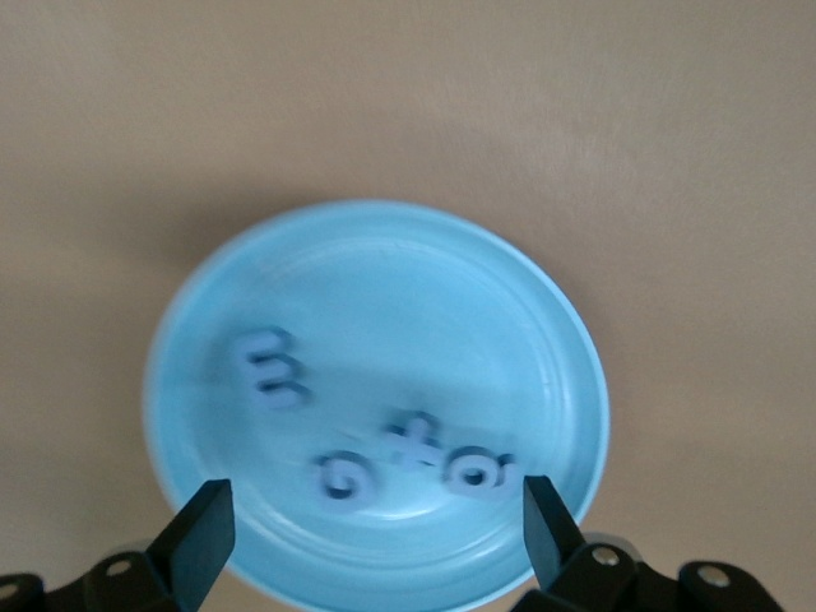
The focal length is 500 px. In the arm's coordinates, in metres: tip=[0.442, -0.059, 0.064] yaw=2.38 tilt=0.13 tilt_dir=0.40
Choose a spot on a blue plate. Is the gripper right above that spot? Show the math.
Blue plate: pixel (366, 362)
Spot straight below the gripper: (393, 404)
Gap right in the image ≈ -0.012 m
Gap up in the image ≈ 0.020 m
Image right, in the arm's axes = (cos(yaw), sin(yaw)) = (cos(2.38), sin(2.38)) = (-0.724, 0.690)
Image up, in the arm's axes = (-sin(yaw), cos(yaw)) = (-0.690, -0.724)
Move = gap right * image right + gap up * image up = -0.012 * (-0.724, 0.690) + 0.020 * (-0.690, -0.724) = (-0.005, -0.023) m
New position = tip + move = (0.442, -0.059) + (-0.005, -0.023) = (0.437, -0.082) m
Distance to move = sqrt((-0.005)^2 + (-0.023)^2) = 0.024 m
Lined up (within 0.02 m)? 0.024 >= 0.02, so no
